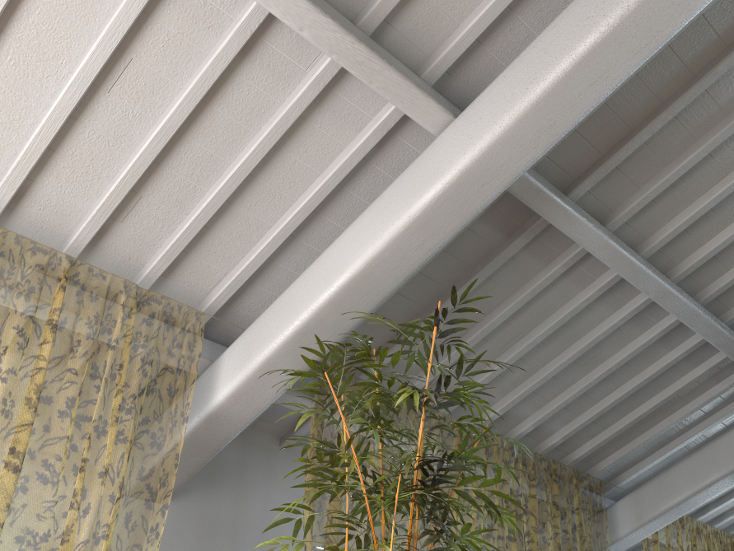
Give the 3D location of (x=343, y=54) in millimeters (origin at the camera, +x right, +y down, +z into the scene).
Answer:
(-99, -945, 3132)

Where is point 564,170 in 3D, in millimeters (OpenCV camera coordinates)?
(1135, -601, 4227)

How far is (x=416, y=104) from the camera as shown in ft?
11.1

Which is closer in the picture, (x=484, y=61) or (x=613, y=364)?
(x=484, y=61)

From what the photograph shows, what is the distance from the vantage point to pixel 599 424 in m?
6.29

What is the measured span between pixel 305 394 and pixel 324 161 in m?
1.65

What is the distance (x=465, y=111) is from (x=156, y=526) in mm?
6707

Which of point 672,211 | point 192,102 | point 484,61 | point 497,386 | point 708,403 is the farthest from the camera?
point 708,403

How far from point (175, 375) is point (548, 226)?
19.8ft

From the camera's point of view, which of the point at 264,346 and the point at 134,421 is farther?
the point at 134,421

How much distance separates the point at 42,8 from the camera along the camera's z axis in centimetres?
297

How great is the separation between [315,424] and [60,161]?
1738mm

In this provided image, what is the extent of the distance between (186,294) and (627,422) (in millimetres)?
4017

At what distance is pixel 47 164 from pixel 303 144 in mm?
1233

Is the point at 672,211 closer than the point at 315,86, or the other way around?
the point at 315,86

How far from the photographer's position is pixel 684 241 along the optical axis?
4900mm

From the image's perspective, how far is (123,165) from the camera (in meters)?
3.54

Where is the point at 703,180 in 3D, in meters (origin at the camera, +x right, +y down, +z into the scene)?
(2.07, -0.58, 4.55)

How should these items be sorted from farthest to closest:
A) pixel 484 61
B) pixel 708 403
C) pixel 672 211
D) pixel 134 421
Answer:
pixel 134 421 > pixel 708 403 > pixel 672 211 > pixel 484 61

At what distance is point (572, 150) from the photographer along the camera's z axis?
13.6 feet

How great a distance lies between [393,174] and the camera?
13.0ft

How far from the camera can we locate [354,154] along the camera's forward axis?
3.74 meters

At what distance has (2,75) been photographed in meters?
3.11
